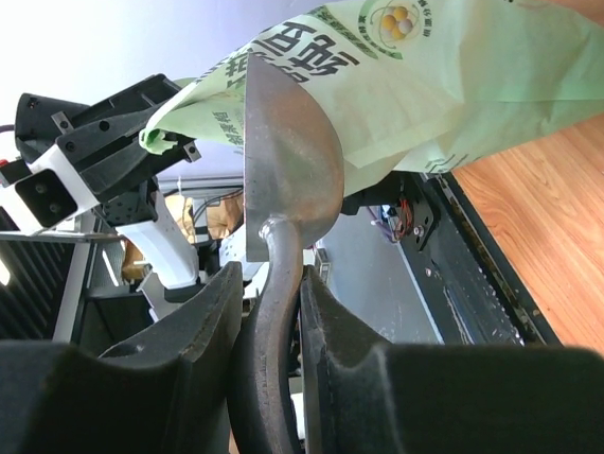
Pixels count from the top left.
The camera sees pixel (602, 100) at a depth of 249 mm.
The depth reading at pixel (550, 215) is 322 mm.
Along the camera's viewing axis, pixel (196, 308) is 99 mm out.
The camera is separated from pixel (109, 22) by 635 mm.
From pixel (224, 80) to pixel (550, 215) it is 266 mm.
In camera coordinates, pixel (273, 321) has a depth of 109 mm.
